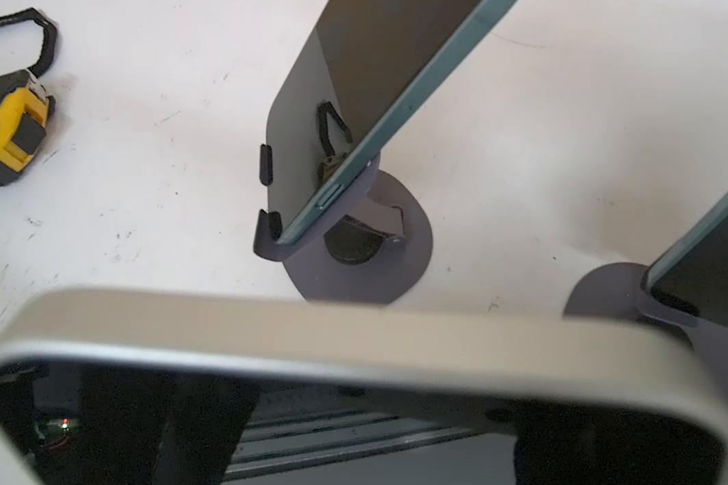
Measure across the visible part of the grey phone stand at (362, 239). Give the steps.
Physical size ~ 8.2 cm
Edge pixels: (288, 273), (423, 212)
Apparent size = sqrt((423 - 288)**2 + (273 - 212)**2) = 148 px
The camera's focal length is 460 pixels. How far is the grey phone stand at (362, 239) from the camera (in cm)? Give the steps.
Distance = focal length * physical size / apparent size = 460 * 8.2 / 148 = 25.5 cm
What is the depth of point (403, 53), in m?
0.13
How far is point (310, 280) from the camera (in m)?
0.25
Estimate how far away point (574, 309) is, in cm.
23.2
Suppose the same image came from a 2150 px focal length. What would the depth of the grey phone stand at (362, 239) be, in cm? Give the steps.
Distance = focal length * physical size / apparent size = 2150 * 8.2 / 148 = 119.1 cm
